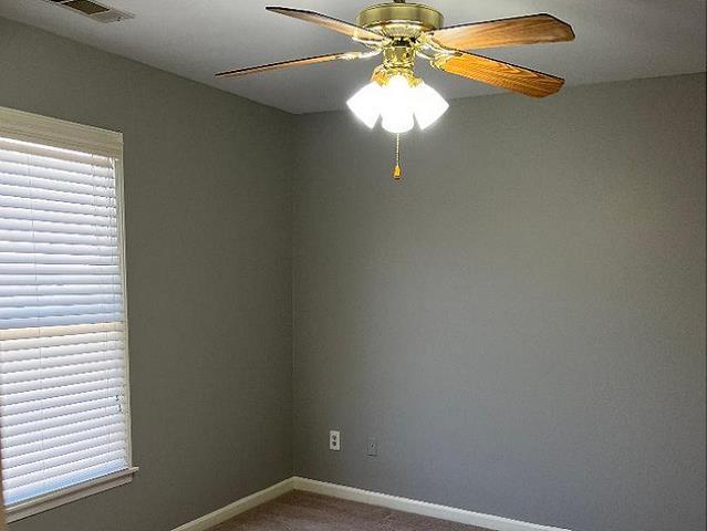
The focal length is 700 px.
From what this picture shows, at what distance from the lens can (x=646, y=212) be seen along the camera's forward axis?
320 centimetres

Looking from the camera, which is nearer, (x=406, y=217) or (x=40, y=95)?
(x=40, y=95)

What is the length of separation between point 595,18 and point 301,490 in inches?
119

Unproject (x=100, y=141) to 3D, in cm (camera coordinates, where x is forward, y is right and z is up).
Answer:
(291, -106, 52)

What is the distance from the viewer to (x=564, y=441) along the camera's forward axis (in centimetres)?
342

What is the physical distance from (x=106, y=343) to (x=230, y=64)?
1337 millimetres

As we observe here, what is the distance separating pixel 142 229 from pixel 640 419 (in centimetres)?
246

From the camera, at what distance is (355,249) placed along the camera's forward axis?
397cm

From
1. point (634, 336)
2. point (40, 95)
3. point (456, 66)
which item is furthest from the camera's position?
point (634, 336)

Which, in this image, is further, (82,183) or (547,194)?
(547,194)

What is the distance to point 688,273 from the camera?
3113 mm

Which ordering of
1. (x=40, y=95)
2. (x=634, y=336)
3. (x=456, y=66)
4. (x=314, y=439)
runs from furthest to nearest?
(x=314, y=439)
(x=634, y=336)
(x=40, y=95)
(x=456, y=66)

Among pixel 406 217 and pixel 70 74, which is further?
pixel 406 217

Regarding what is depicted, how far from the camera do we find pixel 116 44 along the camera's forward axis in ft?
9.33

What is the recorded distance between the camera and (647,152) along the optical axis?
3188mm

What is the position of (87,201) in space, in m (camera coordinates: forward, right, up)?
(2.87, -1.09, 0.26)

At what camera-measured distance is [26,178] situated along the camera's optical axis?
8.62ft

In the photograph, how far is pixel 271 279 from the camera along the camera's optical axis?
4004 mm

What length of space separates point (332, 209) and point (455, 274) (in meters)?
0.84

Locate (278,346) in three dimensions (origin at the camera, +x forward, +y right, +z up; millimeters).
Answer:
(4066, -440, -475)

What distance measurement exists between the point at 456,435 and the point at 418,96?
2273 millimetres

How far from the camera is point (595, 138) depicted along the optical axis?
3.30 metres

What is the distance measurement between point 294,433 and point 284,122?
1858 millimetres
